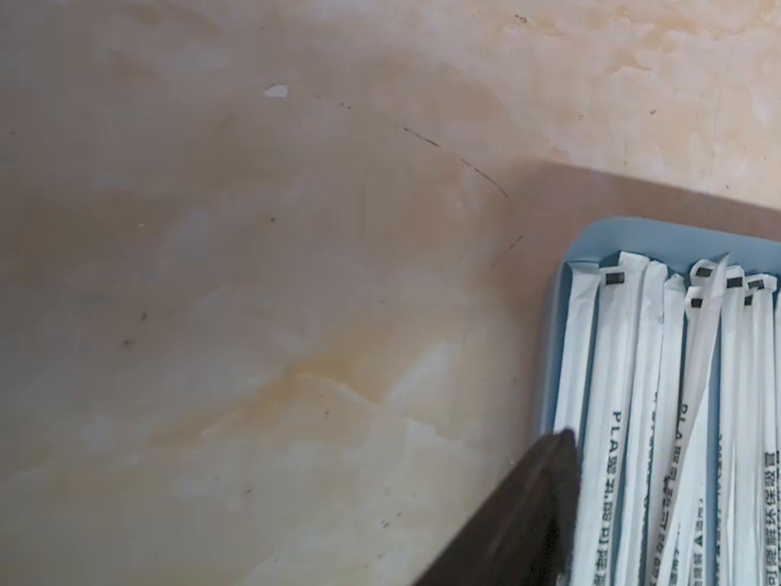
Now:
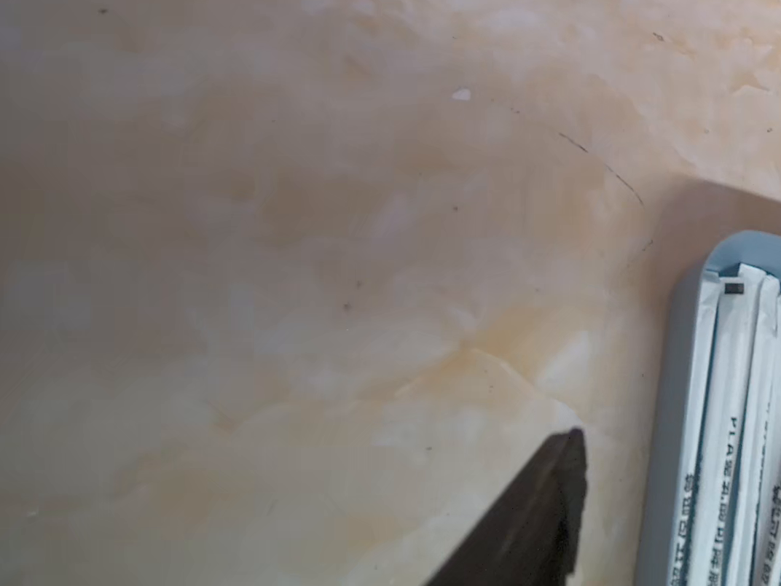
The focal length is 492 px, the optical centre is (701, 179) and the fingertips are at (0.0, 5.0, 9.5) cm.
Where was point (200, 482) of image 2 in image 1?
out of view
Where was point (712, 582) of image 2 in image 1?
[599, 585]
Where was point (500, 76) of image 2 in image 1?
[325, 68]
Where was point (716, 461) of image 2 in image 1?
[598, 459]
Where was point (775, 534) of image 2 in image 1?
[665, 525]
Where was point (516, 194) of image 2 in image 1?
[350, 198]
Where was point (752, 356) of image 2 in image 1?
[636, 346]
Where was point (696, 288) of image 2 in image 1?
[567, 282]
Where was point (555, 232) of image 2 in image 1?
[401, 236]
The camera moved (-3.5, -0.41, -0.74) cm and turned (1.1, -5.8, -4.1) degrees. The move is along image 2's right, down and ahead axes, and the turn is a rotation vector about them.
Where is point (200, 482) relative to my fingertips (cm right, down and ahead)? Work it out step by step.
In image 1: out of view, so can't triangulate
Depth by eye ≈ 13.9 cm
Right of the camera ≈ -14.3 cm
Down from the camera ≈ 8.1 cm
Offset = (right, down, depth) - fingertips = (-14.3, 8.1, 13.9) - (0.0, 5.0, 9.5) = (-14.3, 3.1, 4.4) cm
Between the fingers? no
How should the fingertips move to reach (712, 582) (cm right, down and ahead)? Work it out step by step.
In image 1: (599, 585)
Lens distortion: small
With the camera's turn undone = (599, 585) rotated by (-1.1, 5.8, 4.1) degrees = (620, 587)
Parallax in x = 620 - 712 = -92 px
Pixels from centre = 620 - 701 = -81 px
Depth = (focal length * move right - pixels from centre * move ahead) / parallax = (492 * (-3.5) - (-81) * (-0.74)) / (-92) = (-1722 - 59.94) / (-92) = -1781.94 / (-92) = 19.4 cm
Right of the camera ≈ 0.4 cm
Down from the camera ≈ 15.0 cm
Offset = (right, down, depth) - fingertips = (0.4, 15.0, 19.4) - (0.0, 5.0, 9.5) = (0.4, 10.0, 9.9) cm
Between the fingers? no
